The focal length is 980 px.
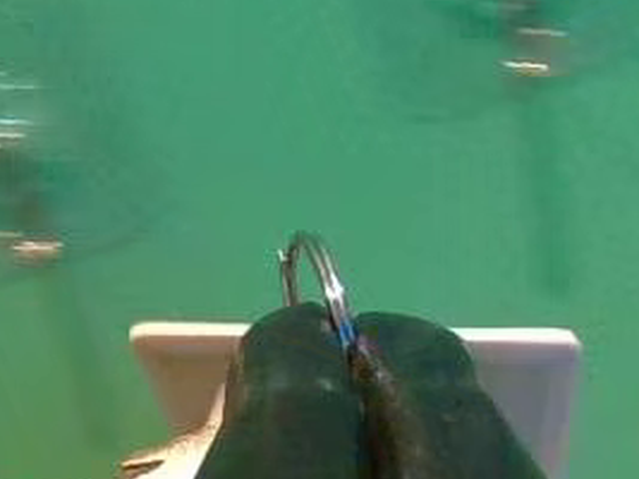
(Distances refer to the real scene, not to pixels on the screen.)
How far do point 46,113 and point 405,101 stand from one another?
78mm

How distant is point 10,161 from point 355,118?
0.076 metres

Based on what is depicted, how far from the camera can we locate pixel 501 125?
21.5 cm

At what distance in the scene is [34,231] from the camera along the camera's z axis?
22.0 cm

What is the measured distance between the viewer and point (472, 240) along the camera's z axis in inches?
8.80

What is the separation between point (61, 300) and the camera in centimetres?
22.8

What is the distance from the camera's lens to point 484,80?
212 mm

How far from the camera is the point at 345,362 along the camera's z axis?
86 mm

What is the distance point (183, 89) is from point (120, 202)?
3.0 centimetres

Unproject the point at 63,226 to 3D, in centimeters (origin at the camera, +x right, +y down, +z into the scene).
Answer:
(-5.8, -0.3, 22.0)

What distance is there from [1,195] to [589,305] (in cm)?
13.7

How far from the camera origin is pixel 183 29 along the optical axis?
205 mm

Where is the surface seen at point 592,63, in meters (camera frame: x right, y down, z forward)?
(0.058, -0.037, 0.211)

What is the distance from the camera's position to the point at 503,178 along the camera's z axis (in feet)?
0.719

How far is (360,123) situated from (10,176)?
0.256 feet

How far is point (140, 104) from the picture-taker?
0.210m

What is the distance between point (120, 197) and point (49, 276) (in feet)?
0.087

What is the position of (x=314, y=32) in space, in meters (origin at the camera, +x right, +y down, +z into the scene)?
(-0.001, -0.043, 0.207)
